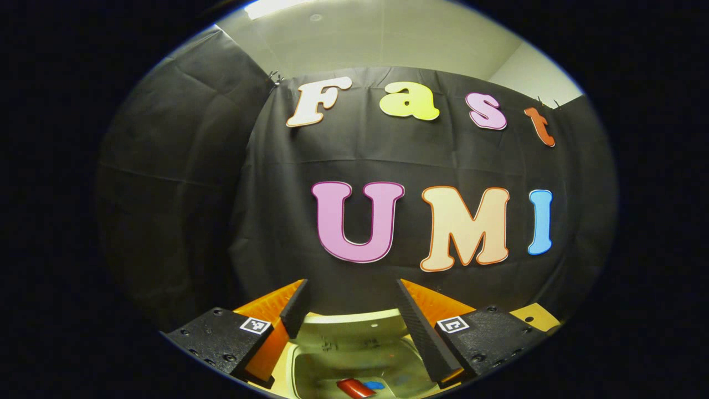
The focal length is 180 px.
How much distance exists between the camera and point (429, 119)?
0.536 metres

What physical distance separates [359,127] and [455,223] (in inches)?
18.97

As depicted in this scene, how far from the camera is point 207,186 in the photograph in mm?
418

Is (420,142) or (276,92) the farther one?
(276,92)

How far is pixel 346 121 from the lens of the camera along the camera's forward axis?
0.584 m

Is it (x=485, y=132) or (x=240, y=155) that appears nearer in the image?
(x=485, y=132)

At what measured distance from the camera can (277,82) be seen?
0.687 metres

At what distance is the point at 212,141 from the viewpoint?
1.336ft

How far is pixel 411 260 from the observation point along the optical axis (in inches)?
19.95

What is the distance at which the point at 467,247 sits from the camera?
0.463m

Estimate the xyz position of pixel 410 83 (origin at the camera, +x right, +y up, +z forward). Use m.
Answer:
(0.233, 0.573, 0.558)

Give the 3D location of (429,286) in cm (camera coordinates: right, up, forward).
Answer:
(24.8, -31.5, 49.1)

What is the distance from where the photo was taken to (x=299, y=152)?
605mm

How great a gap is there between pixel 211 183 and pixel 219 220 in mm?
151

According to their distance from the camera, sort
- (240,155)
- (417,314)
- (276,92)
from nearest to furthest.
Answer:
(417,314) < (240,155) < (276,92)

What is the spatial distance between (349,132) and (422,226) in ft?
1.416

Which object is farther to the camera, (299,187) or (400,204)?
(299,187)

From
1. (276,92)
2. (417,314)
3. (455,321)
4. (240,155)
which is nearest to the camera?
(455,321)

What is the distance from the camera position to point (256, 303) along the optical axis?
9.0cm

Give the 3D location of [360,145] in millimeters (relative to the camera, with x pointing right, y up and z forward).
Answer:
(18, 218, 562)

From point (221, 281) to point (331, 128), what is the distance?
0.780m

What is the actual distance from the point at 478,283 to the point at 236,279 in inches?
36.74

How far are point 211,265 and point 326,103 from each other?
32.21 inches
